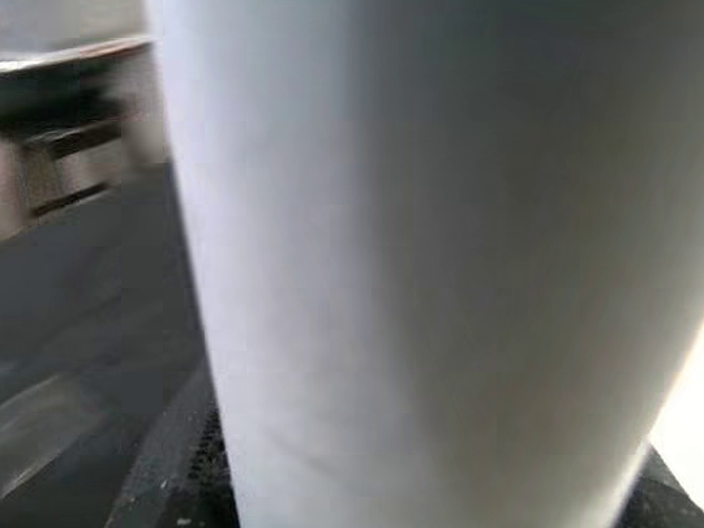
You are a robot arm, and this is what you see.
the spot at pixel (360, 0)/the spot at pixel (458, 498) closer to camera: the spot at pixel (360, 0)
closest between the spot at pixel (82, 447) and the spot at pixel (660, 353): the spot at pixel (660, 353)
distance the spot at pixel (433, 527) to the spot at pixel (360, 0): 59 millimeters
